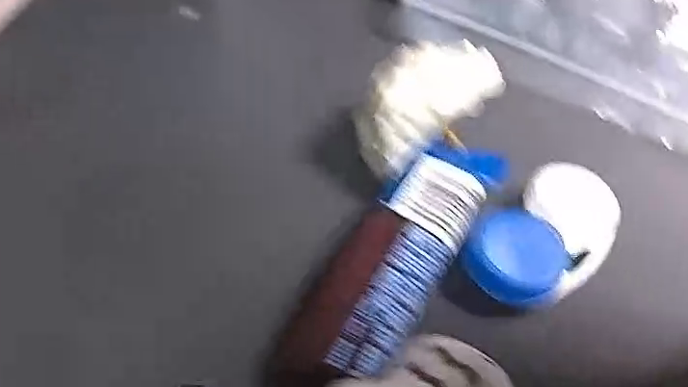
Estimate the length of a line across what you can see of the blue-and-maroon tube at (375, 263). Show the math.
True size ≈ 2.9 cm
Endpoints: (343, 243), (429, 298)
Size in the image = √((429 − 343)² + (298 − 243)²) = 102 px
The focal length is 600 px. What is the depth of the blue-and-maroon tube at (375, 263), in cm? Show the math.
Depth = focal length × true size / size in the image = 600 × 2.9 / 102 = 17.1 cm
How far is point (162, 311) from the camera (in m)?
0.17
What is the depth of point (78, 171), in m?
0.21
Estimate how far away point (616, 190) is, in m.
0.21
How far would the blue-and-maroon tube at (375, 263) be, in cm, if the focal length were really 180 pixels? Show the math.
Depth = focal length × true size / size in the image = 180 × 2.9 / 102 = 5.1 cm
